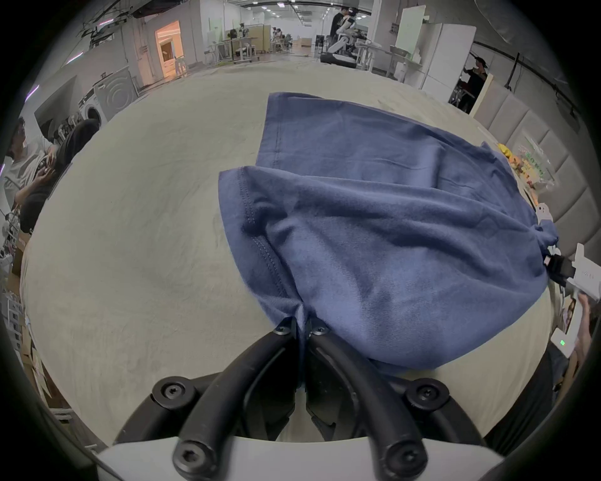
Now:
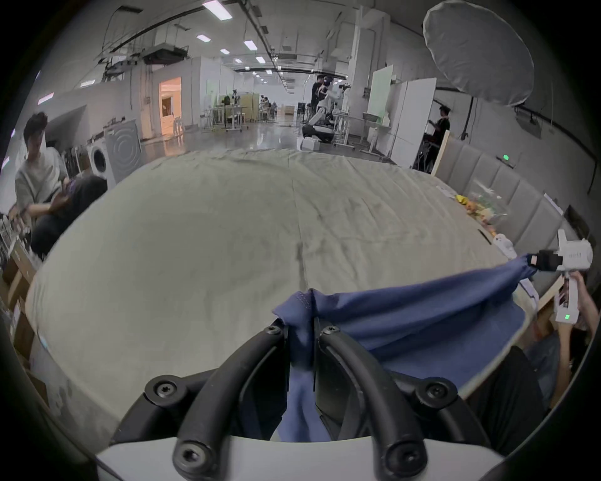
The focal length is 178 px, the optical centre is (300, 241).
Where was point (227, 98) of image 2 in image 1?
[234, 31]
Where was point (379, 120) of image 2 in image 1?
[409, 56]
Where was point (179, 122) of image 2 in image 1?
[181, 62]
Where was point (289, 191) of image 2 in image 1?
[288, 87]
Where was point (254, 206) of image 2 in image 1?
[231, 103]
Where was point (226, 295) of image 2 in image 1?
[145, 229]
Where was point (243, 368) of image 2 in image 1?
on the gripper
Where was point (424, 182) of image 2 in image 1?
[463, 119]
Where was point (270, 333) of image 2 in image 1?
on the gripper
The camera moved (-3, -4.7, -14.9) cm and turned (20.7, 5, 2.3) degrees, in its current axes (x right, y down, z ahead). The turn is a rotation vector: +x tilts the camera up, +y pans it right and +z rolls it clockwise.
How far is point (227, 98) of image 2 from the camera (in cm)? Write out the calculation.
Same point in image 1: (234, 31)
Lens distortion: too large to triangulate
Depth by eye ≈ 440.0 cm
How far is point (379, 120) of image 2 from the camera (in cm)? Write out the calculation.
Same point in image 1: (409, 56)
Lens distortion: too large to triangulate
Depth by eye ≈ 299.7 cm
